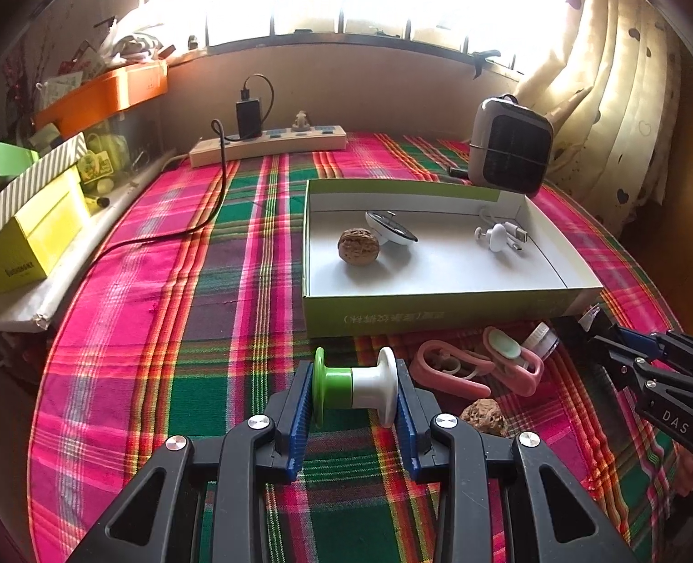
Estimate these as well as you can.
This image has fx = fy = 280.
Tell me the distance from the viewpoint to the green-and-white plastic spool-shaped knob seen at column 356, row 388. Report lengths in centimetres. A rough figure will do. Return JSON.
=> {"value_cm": 10}
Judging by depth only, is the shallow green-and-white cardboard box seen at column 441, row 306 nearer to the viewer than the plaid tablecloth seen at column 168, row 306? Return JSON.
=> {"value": true}
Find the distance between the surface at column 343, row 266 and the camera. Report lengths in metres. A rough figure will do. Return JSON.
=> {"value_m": 0.21}
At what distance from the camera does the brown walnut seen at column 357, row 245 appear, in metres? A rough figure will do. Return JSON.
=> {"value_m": 0.19}
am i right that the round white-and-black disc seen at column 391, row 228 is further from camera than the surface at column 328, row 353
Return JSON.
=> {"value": true}
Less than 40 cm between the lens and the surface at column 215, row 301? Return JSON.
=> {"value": true}
